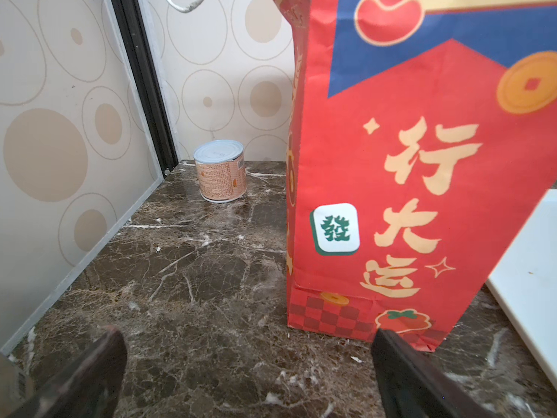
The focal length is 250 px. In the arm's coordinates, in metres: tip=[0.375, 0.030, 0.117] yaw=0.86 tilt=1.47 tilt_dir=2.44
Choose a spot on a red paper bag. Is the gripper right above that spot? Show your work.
Red paper bag: pixel (455, 76)
Where the gripper would land: below the image
Error right in the image: about 0.089 m
Error up in the image: about 0.057 m
Image right, in the arm's axes = (cos(yaw), sin(yaw)) = (cos(0.86), sin(0.86)) = (0.652, 0.758)
Image up, in the arm's axes = (-sin(yaw), cos(yaw)) = (-0.758, 0.652)
Move = error right * image right + error up * image up = 0.089 * (0.652, 0.758) + 0.057 * (-0.758, 0.652) = (0.015, 0.105) m
New position = tip + move = (0.375, 0.030) + (0.015, 0.105) = (0.390, 0.135) m
Distance to move = sqrt(0.015^2 + 0.105^2) = 0.106 m
Lined up (within 0.02 m)? 0.106 >= 0.02, so no
